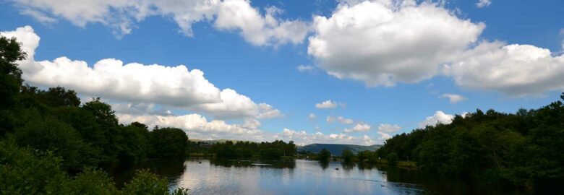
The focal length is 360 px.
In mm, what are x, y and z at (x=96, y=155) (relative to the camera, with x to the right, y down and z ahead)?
(-33607, 10547, 64688)

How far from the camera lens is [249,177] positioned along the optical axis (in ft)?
256

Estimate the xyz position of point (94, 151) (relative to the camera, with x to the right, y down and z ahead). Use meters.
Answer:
(-33.80, 9.70, 64.31)

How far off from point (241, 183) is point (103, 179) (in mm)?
48115

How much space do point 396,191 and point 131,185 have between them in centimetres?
5564

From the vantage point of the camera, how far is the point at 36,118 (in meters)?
52.7

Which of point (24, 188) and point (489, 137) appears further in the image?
point (489, 137)

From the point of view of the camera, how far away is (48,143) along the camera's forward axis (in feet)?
153

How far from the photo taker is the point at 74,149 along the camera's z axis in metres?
50.9

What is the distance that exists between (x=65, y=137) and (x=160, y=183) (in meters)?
44.8

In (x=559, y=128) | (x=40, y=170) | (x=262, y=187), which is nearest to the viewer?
(x=40, y=170)

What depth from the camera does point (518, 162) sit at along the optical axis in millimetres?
61062

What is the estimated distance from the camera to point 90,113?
244ft

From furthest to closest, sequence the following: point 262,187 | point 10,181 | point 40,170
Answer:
point 262,187
point 40,170
point 10,181

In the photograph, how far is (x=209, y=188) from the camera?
53625 mm

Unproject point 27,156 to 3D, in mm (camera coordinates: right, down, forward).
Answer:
(-12937, 3000, 18172)

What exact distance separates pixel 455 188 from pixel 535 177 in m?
15.3

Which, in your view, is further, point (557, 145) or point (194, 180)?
point (194, 180)

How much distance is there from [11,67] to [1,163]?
34376 mm

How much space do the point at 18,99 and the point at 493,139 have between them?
86319 mm

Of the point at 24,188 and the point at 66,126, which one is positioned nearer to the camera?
the point at 24,188

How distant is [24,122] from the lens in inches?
1964

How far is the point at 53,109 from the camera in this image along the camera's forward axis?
75.2 meters
